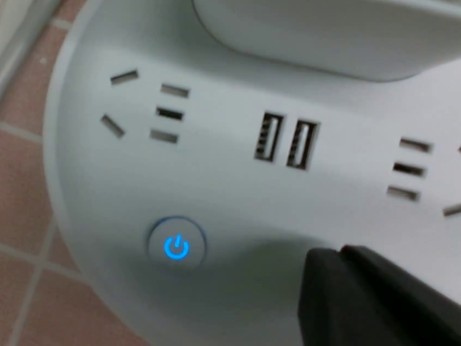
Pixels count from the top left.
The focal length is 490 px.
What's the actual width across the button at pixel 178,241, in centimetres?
roughly 1.5 cm
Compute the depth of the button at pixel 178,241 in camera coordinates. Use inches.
roughly 5.1 in
